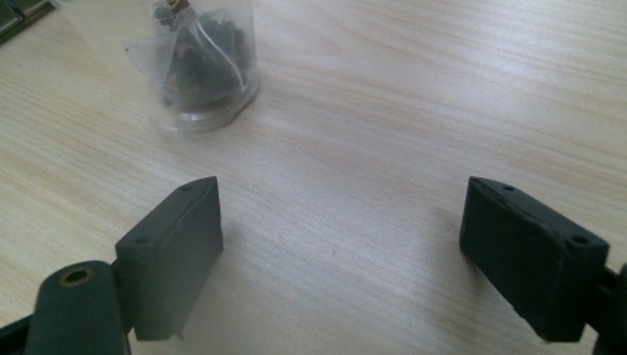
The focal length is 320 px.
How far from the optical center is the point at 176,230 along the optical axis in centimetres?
6.6

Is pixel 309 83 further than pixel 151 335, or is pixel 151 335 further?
pixel 309 83

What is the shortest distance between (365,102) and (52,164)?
0.401 ft

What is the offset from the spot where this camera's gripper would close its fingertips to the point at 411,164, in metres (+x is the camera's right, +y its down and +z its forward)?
(0.027, -0.011, 0.005)

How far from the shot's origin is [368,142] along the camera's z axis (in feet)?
0.40

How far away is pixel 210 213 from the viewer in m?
0.08

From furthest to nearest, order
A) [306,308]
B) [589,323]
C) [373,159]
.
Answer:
1. [373,159]
2. [306,308]
3. [589,323]

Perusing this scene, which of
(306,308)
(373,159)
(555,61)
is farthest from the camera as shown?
(555,61)

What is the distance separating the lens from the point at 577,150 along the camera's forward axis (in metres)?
0.12

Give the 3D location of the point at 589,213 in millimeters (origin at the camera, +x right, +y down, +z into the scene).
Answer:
(93, 12, 108)

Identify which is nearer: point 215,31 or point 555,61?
point 215,31

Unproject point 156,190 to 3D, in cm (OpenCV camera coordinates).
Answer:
(-5.6, 0.5, 11.3)

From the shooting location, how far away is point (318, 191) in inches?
4.43

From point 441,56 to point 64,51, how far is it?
6.86 inches

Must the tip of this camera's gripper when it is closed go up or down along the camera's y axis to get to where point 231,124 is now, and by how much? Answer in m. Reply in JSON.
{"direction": "up", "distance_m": 0.027}

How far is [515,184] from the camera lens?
113 millimetres

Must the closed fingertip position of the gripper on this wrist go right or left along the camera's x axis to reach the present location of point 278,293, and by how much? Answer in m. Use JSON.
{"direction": "left", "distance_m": 0.019}

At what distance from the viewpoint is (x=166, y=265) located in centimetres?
6.3

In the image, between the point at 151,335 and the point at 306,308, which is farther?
the point at 306,308

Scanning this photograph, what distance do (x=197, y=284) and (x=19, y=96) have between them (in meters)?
0.13

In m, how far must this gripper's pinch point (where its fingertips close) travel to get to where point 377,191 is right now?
0.01

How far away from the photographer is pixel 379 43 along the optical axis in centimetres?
14.9

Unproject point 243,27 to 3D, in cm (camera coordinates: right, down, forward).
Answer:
(-2.4, -5.3, 11.3)

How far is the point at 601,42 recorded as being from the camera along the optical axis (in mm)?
149

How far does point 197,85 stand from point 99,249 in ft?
0.21

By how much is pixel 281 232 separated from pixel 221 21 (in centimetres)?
7.1
